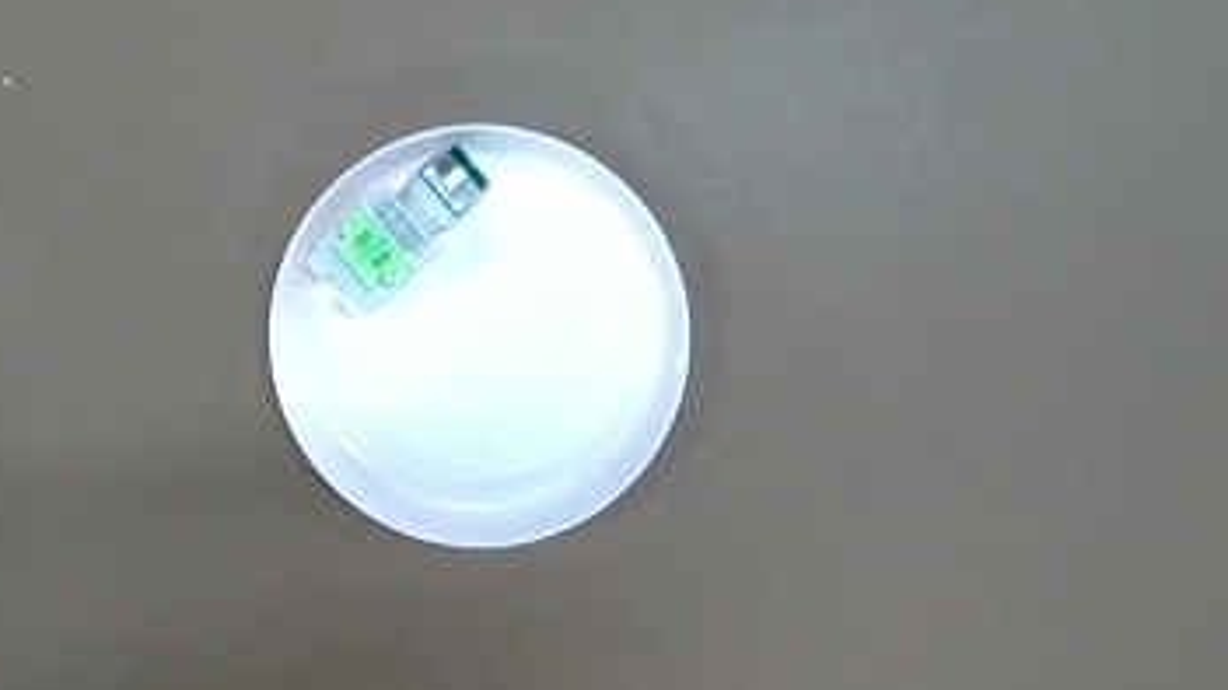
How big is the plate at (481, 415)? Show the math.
Physical size ≈ 18.5 cm
Edges: (479, 127), (479, 548)
Size in the image = 548 - 127 = 421 px
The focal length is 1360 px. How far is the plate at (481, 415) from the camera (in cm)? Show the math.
Depth = focal length × physical size / size in the image = 1360 × 18.5 / 421 = 59.8 cm
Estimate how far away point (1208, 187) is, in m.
0.59
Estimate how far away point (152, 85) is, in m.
0.60
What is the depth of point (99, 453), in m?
0.63
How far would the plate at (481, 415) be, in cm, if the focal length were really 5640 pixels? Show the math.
Depth = focal length × physical size / size in the image = 5640 × 18.5 / 421 = 247.8 cm
